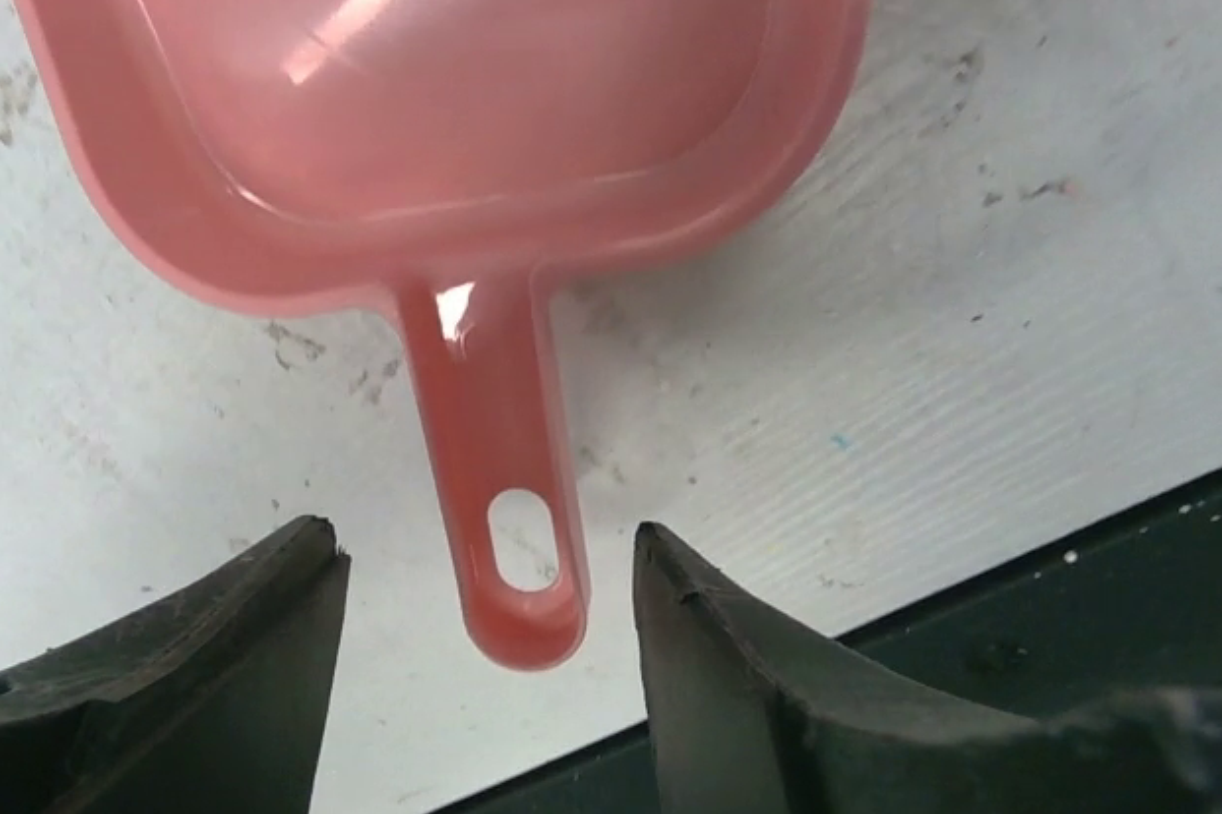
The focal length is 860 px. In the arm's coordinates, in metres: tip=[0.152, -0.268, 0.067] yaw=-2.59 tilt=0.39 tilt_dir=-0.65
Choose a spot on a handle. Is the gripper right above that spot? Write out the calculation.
Handle: at (471, 325)
Going straight down, the gripper lands at: (512, 439)
Offset right in the image ≈ -0.009 m
Offset up in the image ≈ 0.024 m
Image right, in the arm's axes = (cos(yaw), sin(yaw)) = (cos(-2.59), sin(-2.59)) = (-0.852, -0.524)
Image up, in the arm's axes = (-sin(yaw), cos(yaw)) = (0.524, -0.852)
Move = offset right · image right + offset up · image up = -0.009 · (-0.852, -0.524) + 0.024 · (0.524, -0.852) = (0.020, -0.016) m
Target = tip + move = (0.152, -0.268) + (0.020, -0.016) = (0.172, -0.284) m
Length of the move = √(0.020² + (-0.016)²) = 0.026 m
Lined up (within 0.02 m)? 0.026 ≥ 0.02, so no
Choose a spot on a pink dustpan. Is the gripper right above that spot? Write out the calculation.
Pink dustpan: at (402, 134)
Going straight down, the gripper lands at: (512, 439)
Offset right in the image ≈ -0.026 m
Offset up in the image ≈ 0.057 m
Image right, in the arm's axes = (cos(yaw), sin(yaw)) = (cos(-2.59), sin(-2.59)) = (-0.852, -0.524)
Image up, in the arm's axes = (-sin(yaw), cos(yaw)) = (0.524, -0.852)
Move = offset right · image right + offset up · image up = -0.026 · (-0.852, -0.524) + 0.057 · (0.524, -0.852) = (0.052, -0.035) m
Target = tip + move = (0.152, -0.268) + (0.052, -0.035) = (0.204, -0.303) m
Length of the move = √(0.052² + (-0.035)²) = 0.063 m
Lined up (within 0.02 m)? 0.063 ≥ 0.02, so no
